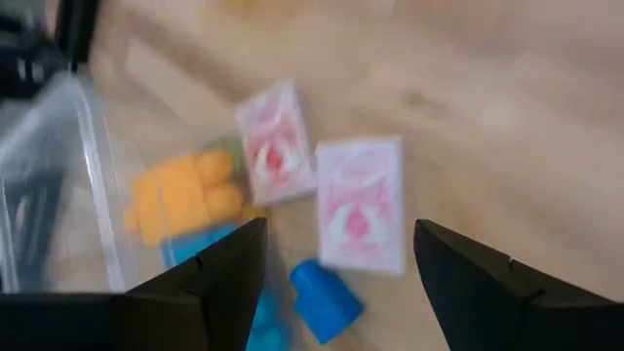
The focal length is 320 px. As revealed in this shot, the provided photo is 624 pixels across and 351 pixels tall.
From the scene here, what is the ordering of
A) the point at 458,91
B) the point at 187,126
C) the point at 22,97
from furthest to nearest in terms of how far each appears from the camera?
the point at 22,97, the point at 187,126, the point at 458,91

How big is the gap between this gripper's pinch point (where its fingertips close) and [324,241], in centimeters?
14.2

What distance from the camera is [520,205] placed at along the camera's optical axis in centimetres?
19.2

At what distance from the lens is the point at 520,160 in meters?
0.191

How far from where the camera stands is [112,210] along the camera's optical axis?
16.7 cm

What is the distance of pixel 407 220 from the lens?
0.230 metres

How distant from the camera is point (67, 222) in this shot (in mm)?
542

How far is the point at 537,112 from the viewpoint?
186mm

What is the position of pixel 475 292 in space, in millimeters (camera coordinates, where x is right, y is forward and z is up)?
(37, 72, -27)

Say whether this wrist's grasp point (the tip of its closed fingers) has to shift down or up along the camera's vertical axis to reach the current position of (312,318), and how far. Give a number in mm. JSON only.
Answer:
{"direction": "down", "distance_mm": 88}

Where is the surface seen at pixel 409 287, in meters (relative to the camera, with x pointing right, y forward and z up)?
(0.070, 0.231, -0.081)

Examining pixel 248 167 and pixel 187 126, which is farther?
pixel 187 126

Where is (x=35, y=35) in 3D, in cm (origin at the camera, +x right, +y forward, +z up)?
(-43.6, 49.6, 22.2)

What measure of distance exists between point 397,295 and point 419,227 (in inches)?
6.11

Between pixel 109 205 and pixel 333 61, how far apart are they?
188 mm

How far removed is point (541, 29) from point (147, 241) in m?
0.336

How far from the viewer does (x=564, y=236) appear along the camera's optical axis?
0.595 ft

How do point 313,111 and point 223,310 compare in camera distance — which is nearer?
point 223,310

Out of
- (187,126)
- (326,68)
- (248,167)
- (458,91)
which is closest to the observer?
(458,91)

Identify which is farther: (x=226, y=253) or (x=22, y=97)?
(x=22, y=97)

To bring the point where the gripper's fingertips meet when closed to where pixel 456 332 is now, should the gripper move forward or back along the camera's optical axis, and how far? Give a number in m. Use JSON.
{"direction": "back", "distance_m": 0.028}

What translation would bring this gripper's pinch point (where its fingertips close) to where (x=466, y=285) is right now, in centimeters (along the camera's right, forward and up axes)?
(2.6, -3.3, -0.8)

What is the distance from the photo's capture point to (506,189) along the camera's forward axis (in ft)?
0.643

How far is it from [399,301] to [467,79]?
6.41 inches

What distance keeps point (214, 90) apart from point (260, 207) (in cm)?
13.8

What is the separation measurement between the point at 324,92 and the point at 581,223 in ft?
0.628

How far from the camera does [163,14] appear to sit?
0.375 m
